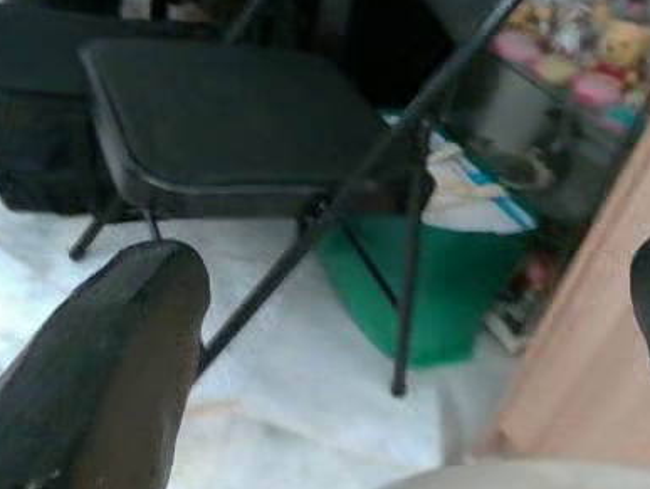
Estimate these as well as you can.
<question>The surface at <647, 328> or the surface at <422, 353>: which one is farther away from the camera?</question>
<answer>The surface at <422, 353>.</answer>
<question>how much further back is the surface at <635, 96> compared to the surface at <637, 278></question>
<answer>About 91.9 centimeters.</answer>
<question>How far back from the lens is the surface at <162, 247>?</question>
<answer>About 9.5 centimeters.</answer>
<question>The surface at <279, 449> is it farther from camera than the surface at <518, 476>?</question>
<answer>Yes.</answer>
